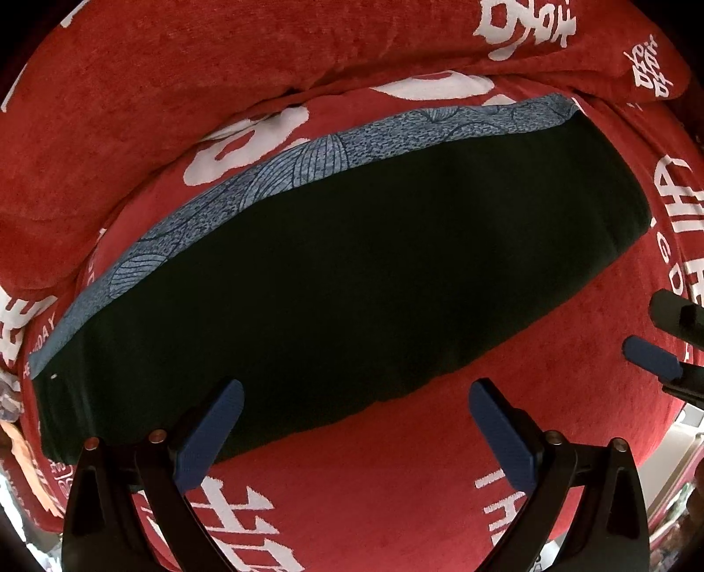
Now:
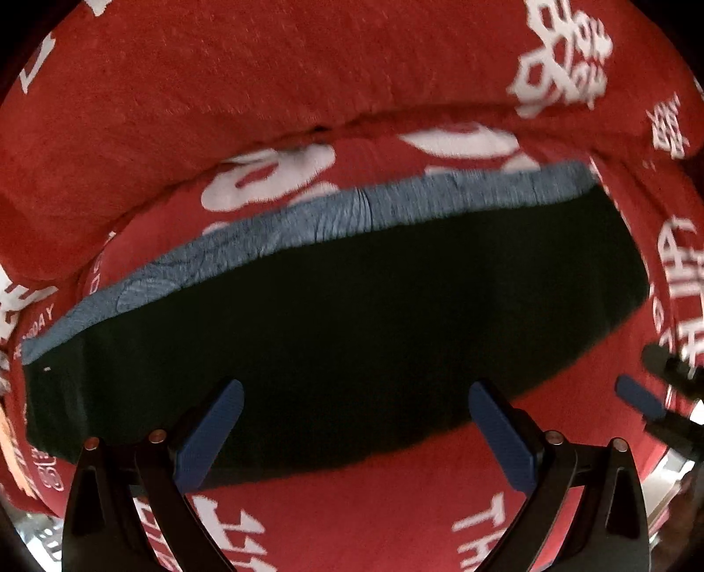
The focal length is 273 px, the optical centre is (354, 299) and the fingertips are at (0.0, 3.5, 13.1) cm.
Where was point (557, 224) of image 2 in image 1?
[543, 150]
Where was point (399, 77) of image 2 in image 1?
[360, 29]
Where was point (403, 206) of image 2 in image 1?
[378, 143]
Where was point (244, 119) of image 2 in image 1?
[216, 91]
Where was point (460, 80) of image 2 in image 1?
[424, 27]
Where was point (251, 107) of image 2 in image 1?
[222, 79]
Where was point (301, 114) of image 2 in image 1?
[270, 77]
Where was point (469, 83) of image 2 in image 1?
[433, 29]
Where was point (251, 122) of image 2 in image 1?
[224, 93]
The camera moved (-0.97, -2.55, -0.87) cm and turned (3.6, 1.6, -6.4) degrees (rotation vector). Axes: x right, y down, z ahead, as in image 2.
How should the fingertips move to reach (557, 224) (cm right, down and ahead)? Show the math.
In image 1: (543, 150)
Lens distortion: too large to triangulate
Estimated depth ≈ 15.3 cm
Right of the camera ≈ 14.8 cm
Down from the camera ≈ -5.5 cm
From the fingertips = (right, down, depth) - fingertips = (14.8, -5.5, 15.3) - (0.0, 3.5, 13.1) = (14.8, -9.0, 2.2) cm
Between the fingers? no
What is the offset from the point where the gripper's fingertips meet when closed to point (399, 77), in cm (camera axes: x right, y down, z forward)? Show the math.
In image 1: (360, 29)
Lens distortion: too large to triangulate
Estimated depth ≈ 14.0 cm
Right of the camera ≈ 3.1 cm
Down from the camera ≈ -15.4 cm
From the fingertips = (right, down, depth) - fingertips = (3.1, -15.4, 14.0) - (0.0, 3.5, 13.1) = (3.1, -18.9, 0.9) cm
Between the fingers? no
